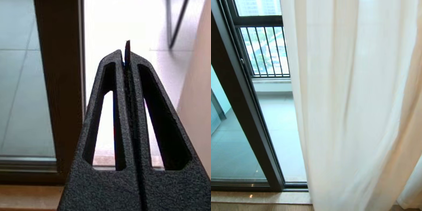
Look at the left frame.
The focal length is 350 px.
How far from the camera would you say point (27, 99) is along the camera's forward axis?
36.69 inches

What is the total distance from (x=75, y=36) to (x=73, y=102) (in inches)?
8.05

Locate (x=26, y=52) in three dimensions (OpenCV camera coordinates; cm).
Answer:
(-18.5, -12.4, 80.1)

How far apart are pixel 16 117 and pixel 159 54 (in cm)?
89.4

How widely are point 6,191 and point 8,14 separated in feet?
2.109

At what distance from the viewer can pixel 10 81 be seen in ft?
2.902

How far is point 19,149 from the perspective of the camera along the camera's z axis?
1.108 metres

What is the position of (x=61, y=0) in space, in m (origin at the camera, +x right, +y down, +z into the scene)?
(-0.084, -0.199, 0.646)

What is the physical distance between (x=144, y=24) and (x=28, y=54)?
113.1cm

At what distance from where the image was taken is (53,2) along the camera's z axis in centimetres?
65.0

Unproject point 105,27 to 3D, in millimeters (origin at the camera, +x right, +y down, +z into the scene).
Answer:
(-2, -404, 1791)

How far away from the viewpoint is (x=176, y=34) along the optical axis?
5.301ft

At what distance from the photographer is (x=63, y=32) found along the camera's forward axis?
0.703m

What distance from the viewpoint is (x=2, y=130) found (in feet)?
3.416

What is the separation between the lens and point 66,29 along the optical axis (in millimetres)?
696

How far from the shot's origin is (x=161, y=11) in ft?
6.220
